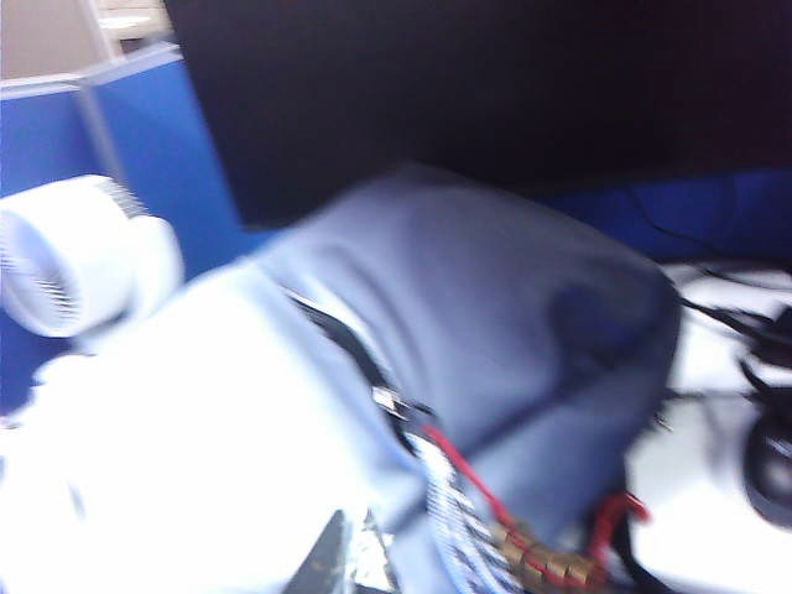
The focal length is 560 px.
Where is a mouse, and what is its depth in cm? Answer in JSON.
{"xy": [769, 446], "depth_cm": 32.5}
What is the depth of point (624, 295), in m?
0.332
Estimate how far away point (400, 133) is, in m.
0.602
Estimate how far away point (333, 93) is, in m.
0.613
